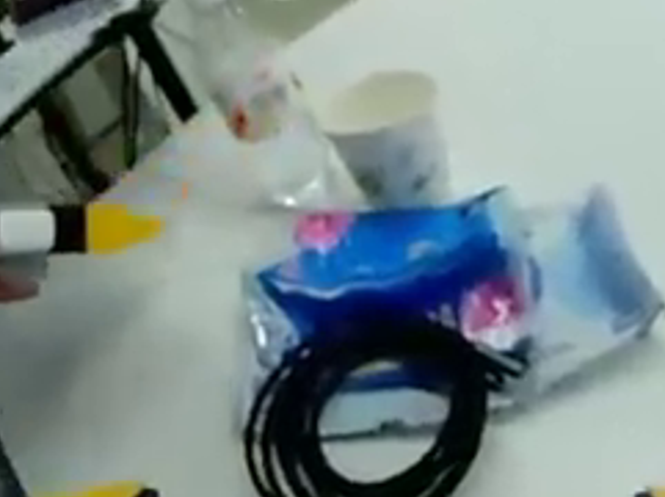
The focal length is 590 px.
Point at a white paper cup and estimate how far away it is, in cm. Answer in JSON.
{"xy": [382, 125], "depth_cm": 31.6}
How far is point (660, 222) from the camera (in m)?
0.303
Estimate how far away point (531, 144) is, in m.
0.393
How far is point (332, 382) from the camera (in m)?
0.275
